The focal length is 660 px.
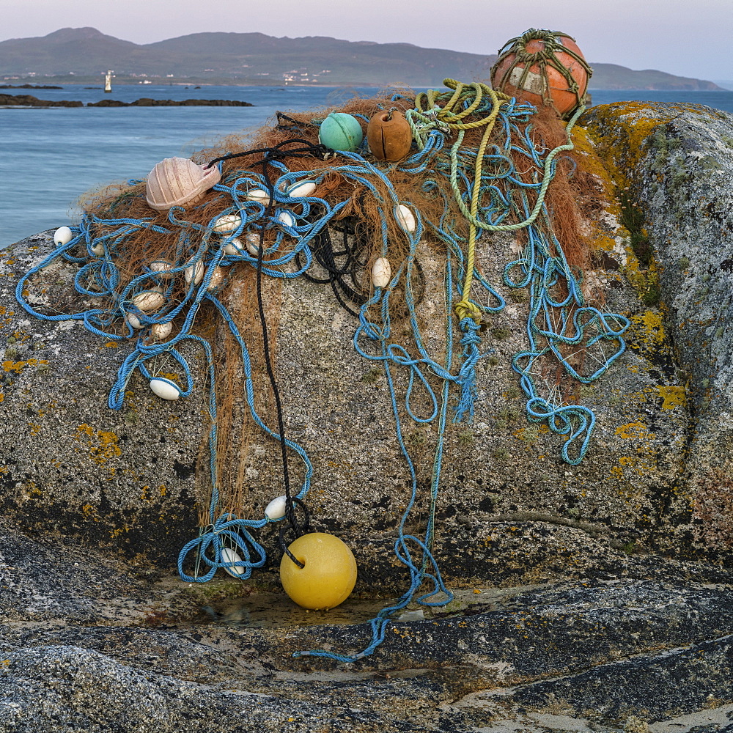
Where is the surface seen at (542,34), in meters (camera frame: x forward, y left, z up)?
(4.70, -1.25, 2.37)

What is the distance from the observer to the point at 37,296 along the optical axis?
13.4ft

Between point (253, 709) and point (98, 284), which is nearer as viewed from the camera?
point (253, 709)

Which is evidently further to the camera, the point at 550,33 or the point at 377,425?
the point at 550,33

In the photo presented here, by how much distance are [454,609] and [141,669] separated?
1513mm

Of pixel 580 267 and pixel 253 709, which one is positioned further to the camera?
pixel 580 267

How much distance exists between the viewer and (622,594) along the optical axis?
10.1 feet

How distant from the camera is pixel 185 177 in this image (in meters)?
3.91

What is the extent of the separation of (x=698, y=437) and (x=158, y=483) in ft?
9.61

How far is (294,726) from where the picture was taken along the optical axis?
217cm

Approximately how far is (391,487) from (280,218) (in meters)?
1.66

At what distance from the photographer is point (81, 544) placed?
3.60 m

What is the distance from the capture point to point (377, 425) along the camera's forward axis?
12.0ft

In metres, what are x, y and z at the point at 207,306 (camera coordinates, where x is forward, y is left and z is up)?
(3.85, 0.93, 0.35)

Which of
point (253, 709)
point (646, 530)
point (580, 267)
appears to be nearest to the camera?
point (253, 709)

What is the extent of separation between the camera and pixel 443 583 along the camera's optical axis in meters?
3.48

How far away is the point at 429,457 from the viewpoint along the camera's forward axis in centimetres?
365

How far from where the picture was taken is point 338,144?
13.4ft

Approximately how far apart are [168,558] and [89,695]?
1.40 meters

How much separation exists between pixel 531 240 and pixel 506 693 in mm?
2549

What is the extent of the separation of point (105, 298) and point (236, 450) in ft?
4.19

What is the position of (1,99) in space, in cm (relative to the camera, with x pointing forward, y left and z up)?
(5012, 2767, 2027)

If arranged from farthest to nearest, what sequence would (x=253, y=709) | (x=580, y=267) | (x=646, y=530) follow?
(x=580, y=267), (x=646, y=530), (x=253, y=709)
